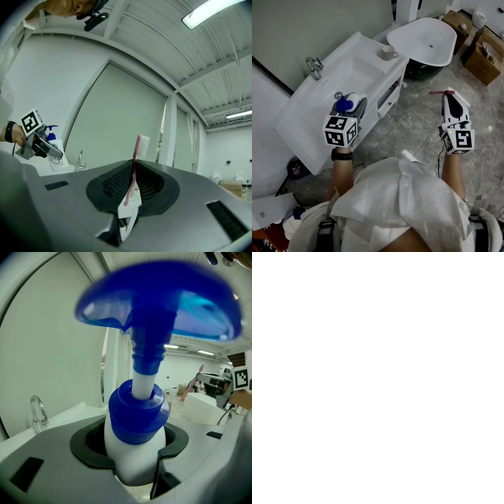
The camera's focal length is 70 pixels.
Operator: Find the distance between pixel x=145, y=68 and the camera.
Robot: 1271mm
Operator: What depth would a depth sensor at the camera report for pixel x=203, y=115?
Robot: 1852mm
Operator: pixel x=163, y=63 or pixel x=89, y=75 nearer to camera
Robot: pixel x=89, y=75
